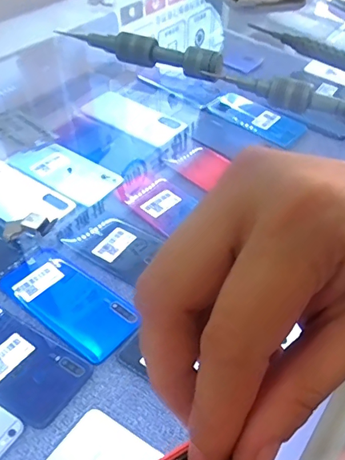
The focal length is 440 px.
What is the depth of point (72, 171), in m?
0.621
